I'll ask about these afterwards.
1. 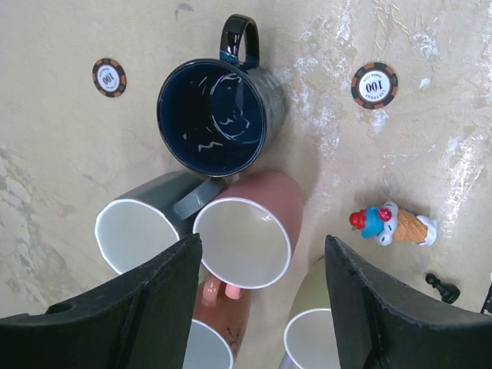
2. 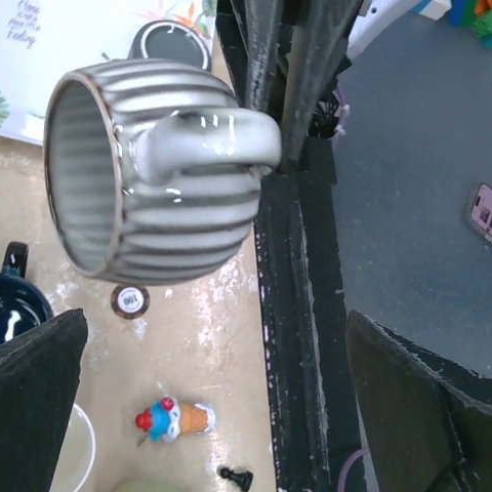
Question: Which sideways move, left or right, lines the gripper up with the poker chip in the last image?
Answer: Left

